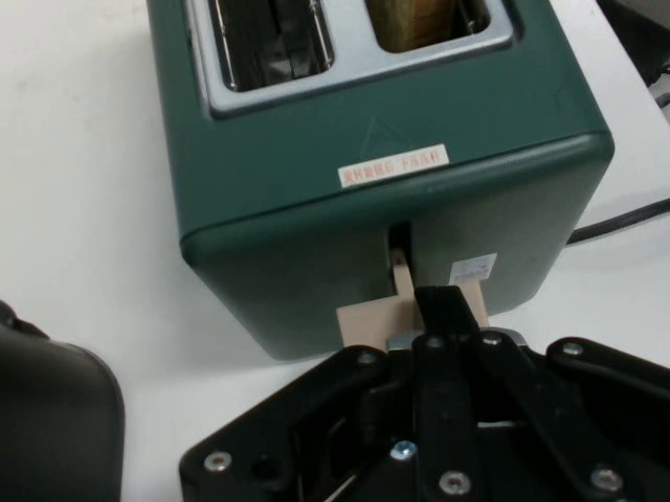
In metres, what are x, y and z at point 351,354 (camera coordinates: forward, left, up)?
(0.148, -0.004, -0.024)

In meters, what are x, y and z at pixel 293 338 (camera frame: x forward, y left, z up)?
(0.257, 0.017, -0.036)

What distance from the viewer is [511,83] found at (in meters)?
0.176

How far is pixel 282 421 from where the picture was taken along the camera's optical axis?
4.81 inches

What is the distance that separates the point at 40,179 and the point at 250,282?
22.7cm

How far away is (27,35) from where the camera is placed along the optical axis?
41.1 cm

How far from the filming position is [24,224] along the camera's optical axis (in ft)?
1.150

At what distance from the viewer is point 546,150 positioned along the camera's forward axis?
0.167m

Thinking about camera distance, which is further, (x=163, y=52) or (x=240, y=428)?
(x=163, y=52)

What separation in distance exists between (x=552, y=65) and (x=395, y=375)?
9.8cm

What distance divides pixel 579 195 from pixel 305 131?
8.3 centimetres

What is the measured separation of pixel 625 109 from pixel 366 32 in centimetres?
20.4

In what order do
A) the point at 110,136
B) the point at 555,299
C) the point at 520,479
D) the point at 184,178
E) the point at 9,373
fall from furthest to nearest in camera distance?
1. the point at 110,136
2. the point at 555,299
3. the point at 9,373
4. the point at 184,178
5. the point at 520,479

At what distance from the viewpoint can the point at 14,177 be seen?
36.5 cm

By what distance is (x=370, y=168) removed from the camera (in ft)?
0.558

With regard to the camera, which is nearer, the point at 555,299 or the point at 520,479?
the point at 520,479

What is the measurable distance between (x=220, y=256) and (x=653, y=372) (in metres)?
0.108

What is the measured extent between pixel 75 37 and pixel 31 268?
0.159 meters

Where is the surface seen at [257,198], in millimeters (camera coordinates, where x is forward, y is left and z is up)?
(170, 21, 14)

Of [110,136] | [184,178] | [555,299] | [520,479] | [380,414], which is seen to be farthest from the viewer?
[110,136]

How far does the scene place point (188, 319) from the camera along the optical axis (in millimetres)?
315

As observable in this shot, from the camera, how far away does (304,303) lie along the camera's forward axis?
0.721 ft

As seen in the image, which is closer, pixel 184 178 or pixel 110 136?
pixel 184 178
